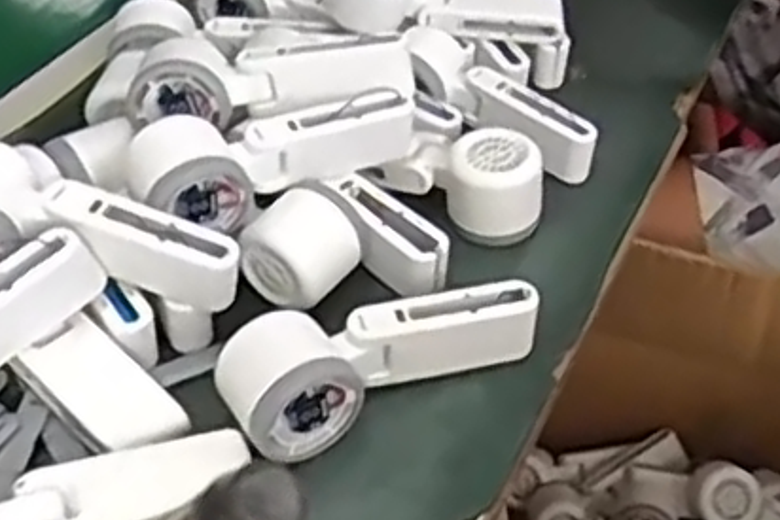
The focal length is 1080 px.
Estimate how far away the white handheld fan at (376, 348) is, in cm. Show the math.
Endpoints: (235, 422), (532, 285)
True span ≈ 17.1 cm
Apparent span = sqrt((532 - 235)^2 + (422 - 285)^2) = 327 px
Depth = focal length * true span / apparent span = 1080 * 17.1 / 327 = 56.5 cm
